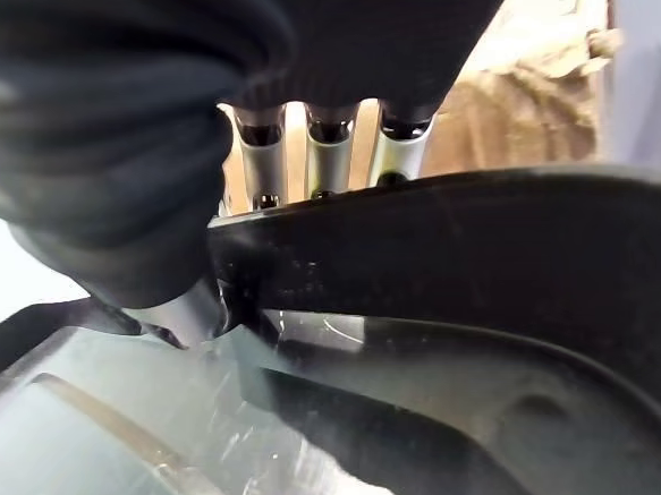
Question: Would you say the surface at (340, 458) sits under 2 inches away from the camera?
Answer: No.

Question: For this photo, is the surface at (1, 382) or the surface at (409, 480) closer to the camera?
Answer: The surface at (409, 480).

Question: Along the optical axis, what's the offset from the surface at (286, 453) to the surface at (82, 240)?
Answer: About -0.9 inches.

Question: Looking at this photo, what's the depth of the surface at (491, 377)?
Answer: About 3.6 inches.

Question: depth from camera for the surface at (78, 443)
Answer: About 3.4 inches.

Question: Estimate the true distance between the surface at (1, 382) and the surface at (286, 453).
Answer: About 3.8 inches.

